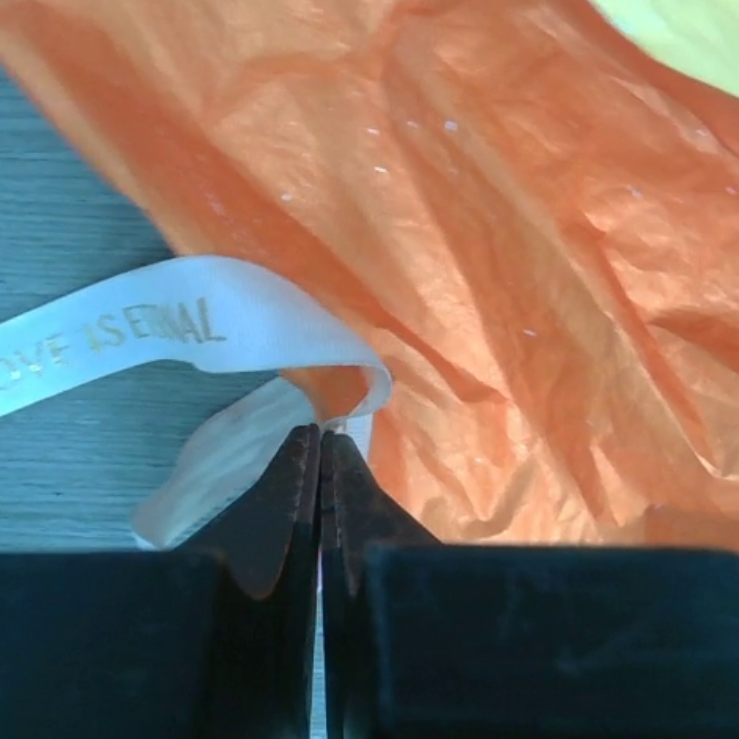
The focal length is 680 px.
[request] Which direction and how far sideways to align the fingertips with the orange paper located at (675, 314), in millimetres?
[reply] Roughly 80 mm to the right.
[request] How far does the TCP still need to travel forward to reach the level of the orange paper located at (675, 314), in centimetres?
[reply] The orange paper located at (675, 314) is 2.2 cm ahead.
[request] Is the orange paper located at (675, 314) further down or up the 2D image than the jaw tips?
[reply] The orange paper located at (675, 314) is further up in the 2D image.
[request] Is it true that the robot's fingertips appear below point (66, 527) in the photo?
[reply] No.
